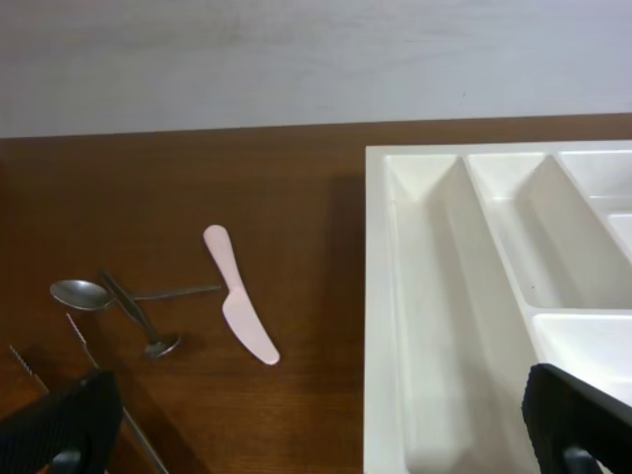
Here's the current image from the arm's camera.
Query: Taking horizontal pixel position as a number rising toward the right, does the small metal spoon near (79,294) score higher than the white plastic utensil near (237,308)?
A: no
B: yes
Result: A
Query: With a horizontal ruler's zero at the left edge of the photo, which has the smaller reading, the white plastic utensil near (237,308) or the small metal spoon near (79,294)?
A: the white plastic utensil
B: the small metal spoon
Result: B
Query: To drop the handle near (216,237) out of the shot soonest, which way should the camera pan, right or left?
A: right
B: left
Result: A
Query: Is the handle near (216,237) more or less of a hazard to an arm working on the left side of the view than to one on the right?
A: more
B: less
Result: A
